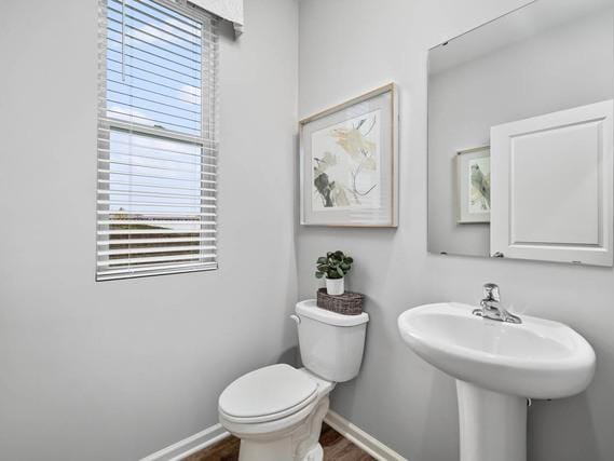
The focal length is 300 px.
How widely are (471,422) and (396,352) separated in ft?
1.45

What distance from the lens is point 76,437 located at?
117 cm

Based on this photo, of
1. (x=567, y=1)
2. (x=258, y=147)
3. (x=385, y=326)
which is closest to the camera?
(x=567, y=1)

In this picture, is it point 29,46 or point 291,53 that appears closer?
point 29,46

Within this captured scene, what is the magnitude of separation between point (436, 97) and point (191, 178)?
121cm

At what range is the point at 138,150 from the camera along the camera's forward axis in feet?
4.40

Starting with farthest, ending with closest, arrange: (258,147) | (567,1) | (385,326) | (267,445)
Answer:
(258,147), (385,326), (267,445), (567,1)

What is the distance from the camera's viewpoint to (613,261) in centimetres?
91

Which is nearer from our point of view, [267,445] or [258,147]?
[267,445]

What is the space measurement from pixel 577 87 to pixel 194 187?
1.56 meters

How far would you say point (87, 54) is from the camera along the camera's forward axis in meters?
1.17

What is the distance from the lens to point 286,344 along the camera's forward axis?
1.89 m

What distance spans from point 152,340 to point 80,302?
0.36 m

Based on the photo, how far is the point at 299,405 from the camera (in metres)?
1.25

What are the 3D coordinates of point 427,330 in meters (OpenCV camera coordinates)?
(0.44, 0.37, 1.11)

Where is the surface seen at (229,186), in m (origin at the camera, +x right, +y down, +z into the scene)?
(-0.43, -0.25, 1.62)

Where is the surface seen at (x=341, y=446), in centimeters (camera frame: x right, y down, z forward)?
(18, 113, 156)

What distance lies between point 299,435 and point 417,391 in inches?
23.0

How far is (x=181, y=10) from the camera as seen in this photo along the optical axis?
4.73 feet

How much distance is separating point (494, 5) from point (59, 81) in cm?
168

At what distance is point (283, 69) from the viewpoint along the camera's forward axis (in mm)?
1868

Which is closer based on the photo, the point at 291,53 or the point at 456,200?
the point at 456,200

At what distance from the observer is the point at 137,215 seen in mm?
1335
